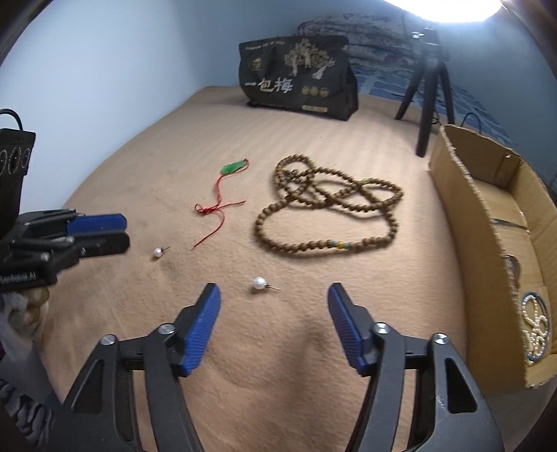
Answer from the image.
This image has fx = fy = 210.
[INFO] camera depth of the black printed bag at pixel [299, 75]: 30 centimetres
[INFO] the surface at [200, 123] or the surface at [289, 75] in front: the surface at [289, 75]
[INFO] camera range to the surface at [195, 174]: 26 centimetres
